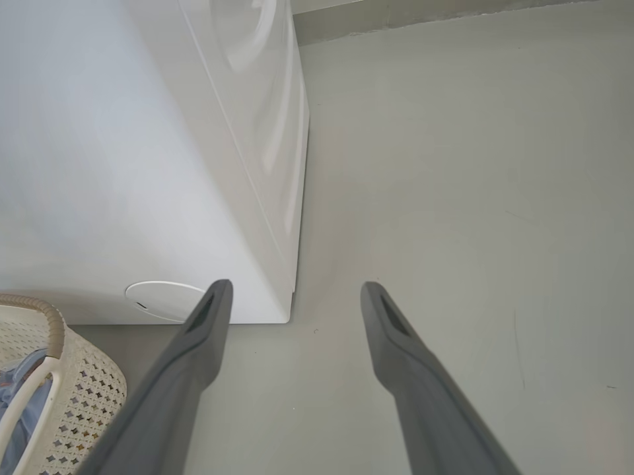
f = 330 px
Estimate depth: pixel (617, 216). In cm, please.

37.5 cm

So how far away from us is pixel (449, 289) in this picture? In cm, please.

35.7 cm

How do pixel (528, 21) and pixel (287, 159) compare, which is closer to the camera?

pixel (287, 159)

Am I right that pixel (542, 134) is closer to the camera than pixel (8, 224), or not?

no

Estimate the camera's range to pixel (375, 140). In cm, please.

52.6 cm

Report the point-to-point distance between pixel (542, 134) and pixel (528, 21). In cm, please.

36.8 cm

